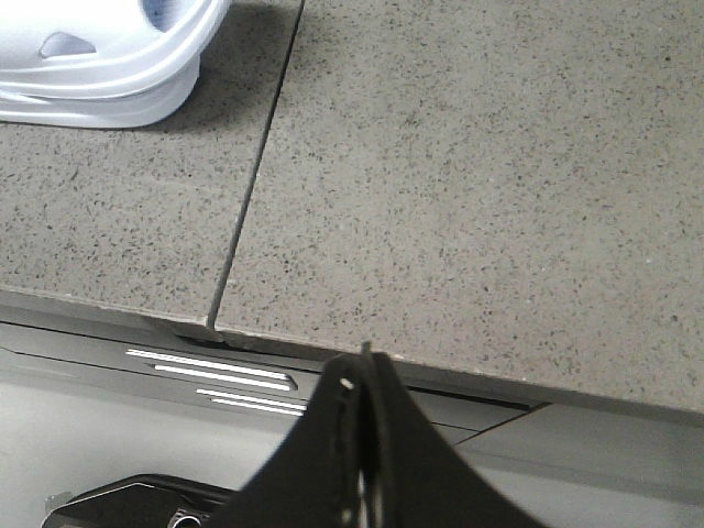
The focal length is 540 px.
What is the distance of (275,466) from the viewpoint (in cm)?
7.5

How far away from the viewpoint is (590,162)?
1.030 feet

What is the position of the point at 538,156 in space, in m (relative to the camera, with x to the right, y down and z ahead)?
(0.110, -0.055, 0.316)

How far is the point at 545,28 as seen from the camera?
35.4 centimetres

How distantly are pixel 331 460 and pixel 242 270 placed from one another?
0.224 m

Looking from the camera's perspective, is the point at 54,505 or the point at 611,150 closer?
the point at 611,150

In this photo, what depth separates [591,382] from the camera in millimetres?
265

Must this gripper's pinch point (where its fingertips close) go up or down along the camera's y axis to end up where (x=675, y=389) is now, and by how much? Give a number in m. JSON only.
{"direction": "down", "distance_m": 0.035}

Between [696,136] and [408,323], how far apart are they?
206mm

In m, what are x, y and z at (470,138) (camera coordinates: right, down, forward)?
(0.072, -0.067, 0.322)

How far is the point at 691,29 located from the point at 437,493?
39.4 cm

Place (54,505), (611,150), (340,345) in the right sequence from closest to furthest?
(340,345)
(611,150)
(54,505)

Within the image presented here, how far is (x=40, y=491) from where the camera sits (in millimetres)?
1052

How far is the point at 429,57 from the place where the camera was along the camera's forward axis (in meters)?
0.347

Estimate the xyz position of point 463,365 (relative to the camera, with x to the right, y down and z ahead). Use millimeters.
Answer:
(57, 57, 269)

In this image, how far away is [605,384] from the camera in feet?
0.866

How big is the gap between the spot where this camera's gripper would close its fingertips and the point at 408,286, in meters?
0.173

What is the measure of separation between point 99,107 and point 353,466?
285mm

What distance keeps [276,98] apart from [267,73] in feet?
0.068

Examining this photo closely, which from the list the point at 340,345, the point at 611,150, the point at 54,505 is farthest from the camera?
the point at 54,505

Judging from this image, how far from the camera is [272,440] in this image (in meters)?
1.070

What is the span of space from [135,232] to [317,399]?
0.787 feet

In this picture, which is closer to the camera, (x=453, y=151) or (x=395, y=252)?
(x=395, y=252)

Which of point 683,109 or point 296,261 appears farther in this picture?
point 683,109

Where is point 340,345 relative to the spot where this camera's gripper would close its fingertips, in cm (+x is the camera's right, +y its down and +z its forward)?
(-0.7, 1.6, 15.8)

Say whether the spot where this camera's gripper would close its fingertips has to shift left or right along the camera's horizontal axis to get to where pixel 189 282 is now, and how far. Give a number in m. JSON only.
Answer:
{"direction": "left", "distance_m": 0.088}

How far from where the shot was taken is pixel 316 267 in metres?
0.292
